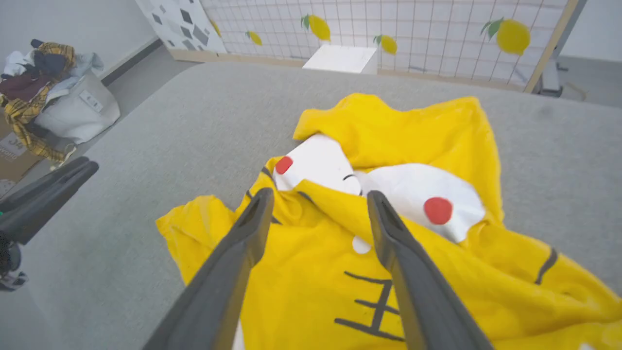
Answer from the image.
Pick the farther one: the garment at (311, 272) or the laundry basket at (63, 107).

The laundry basket

From where this photo was taken, how far away is the wooden-framed lemon-print grid panel at (437, 33), in centimetres? A rough figure will do.

68 cm

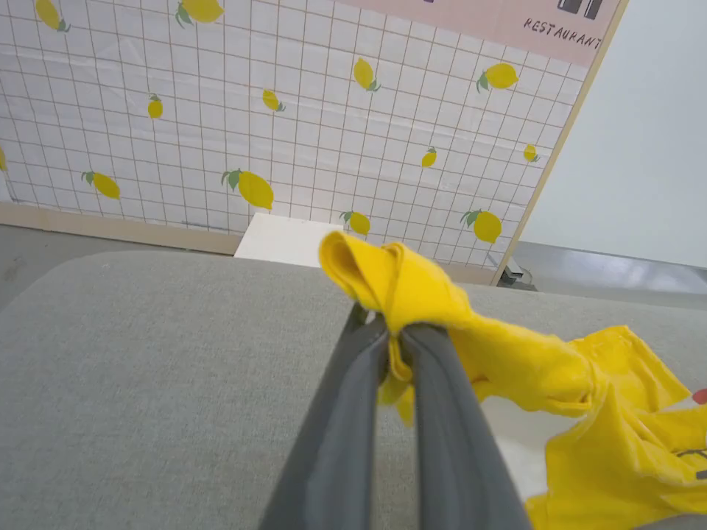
From where this photo was taken, how far away is the lemon-print tiled panel at (241, 110), in centimetres? A rough figure will do.

75 cm

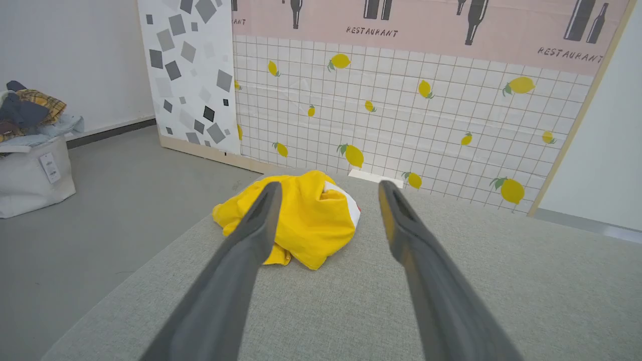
From where this photo was taken, how far away is the panel at (185, 75), in centimetres? A rough figure will do.

115 cm

